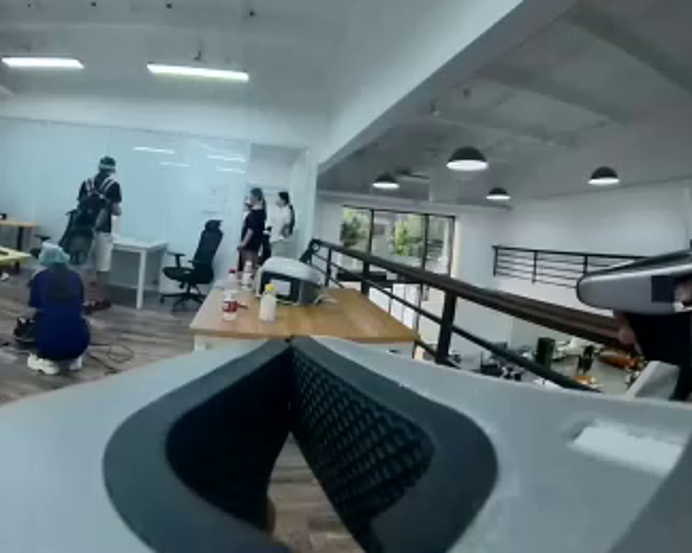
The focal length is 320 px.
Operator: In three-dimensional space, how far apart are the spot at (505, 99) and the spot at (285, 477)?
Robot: about 18.5 feet
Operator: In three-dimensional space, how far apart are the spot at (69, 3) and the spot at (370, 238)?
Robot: about 25.5 feet
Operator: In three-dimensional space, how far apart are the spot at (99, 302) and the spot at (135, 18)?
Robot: about 11.6 feet
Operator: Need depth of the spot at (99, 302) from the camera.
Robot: about 10.1 feet
